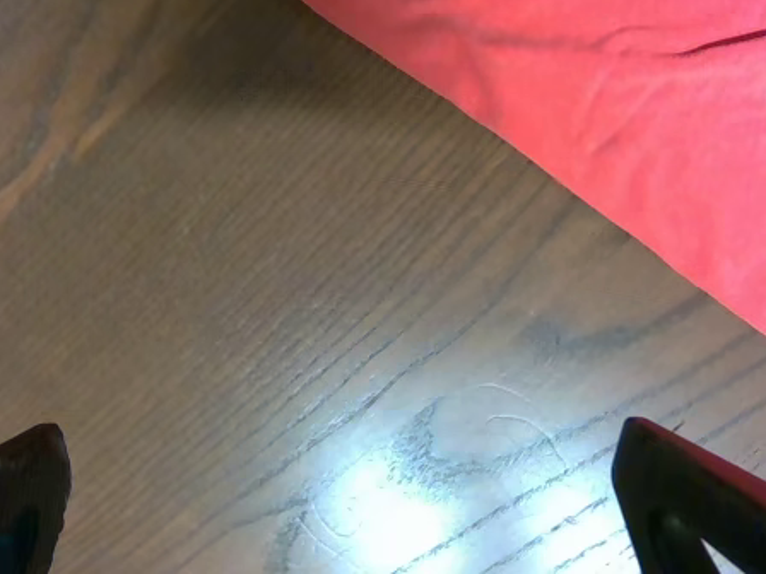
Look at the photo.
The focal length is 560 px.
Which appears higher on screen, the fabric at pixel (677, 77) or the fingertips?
the fabric at pixel (677, 77)
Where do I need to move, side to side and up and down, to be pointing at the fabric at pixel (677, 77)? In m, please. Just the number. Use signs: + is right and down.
(0.130, -0.049)
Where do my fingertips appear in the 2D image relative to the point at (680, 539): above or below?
above
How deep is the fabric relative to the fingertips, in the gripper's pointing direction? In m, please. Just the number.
0.151
